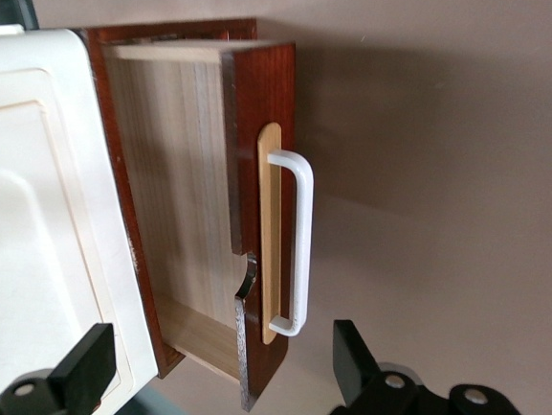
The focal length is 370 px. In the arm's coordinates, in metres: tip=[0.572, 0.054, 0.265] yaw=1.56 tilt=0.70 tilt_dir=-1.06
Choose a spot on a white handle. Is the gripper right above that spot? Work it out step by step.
White handle: at (289, 160)
Where the gripper would land: (399, 135)
Gap right in the picture ≈ -0.036 m
Gap up in the picture ≈ 0.019 m, ignoring height (the point only appears below the landing spot because of the viewpoint)
Picture right, in the arm's axes = (cos(yaw), sin(yaw)) = (cos(1.56), sin(1.56)) = (0.011, 1.000)
Picture up, in the arm's axes = (-sin(yaw), cos(yaw)) = (-1.000, 0.011)
Move = gap right * picture right + gap up * picture up = -0.036 * (0.011, 1.000) + 0.019 * (-1.000, 0.011) = (-0.019, -0.036) m
Goal = tip + move = (0.572, 0.054) + (-0.019, -0.036) = (0.553, 0.018) m
Distance to move = sqrt((-0.019)^2 + (-0.036)^2) = 0.041 m
Lined up (within 0.02 m)? 0.041 >= 0.02, so no
